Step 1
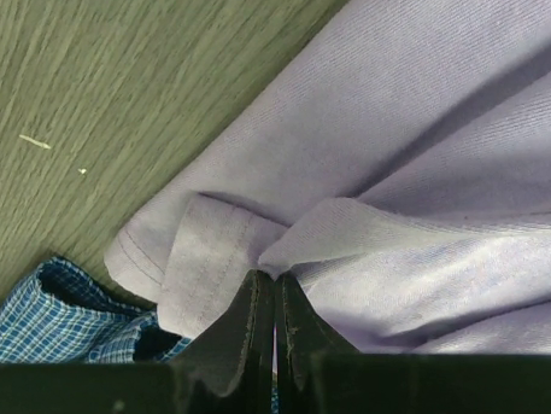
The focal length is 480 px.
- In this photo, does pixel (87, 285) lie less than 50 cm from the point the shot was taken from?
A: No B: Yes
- B
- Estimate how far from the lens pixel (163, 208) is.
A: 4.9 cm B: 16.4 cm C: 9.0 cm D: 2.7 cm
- B
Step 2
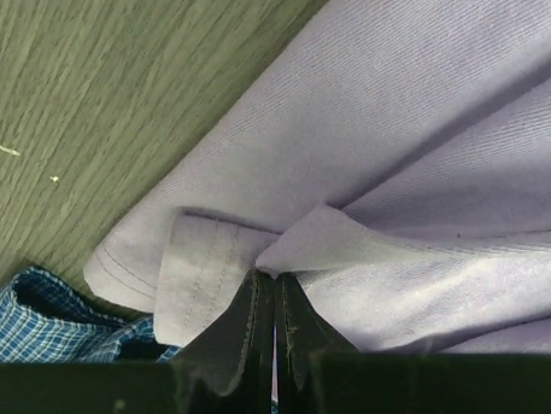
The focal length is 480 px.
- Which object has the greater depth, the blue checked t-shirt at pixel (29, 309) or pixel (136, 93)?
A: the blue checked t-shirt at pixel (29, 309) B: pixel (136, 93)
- A
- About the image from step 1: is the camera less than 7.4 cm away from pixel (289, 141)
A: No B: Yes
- A
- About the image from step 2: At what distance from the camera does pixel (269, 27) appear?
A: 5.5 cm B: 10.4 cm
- B
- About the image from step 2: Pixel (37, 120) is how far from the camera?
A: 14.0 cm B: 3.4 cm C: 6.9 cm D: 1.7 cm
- A
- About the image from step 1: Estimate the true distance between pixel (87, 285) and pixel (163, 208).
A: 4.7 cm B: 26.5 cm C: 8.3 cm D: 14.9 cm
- C
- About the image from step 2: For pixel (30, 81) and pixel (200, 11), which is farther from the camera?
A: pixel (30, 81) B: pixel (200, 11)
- A
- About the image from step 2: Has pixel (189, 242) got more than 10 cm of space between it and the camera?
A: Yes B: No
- A
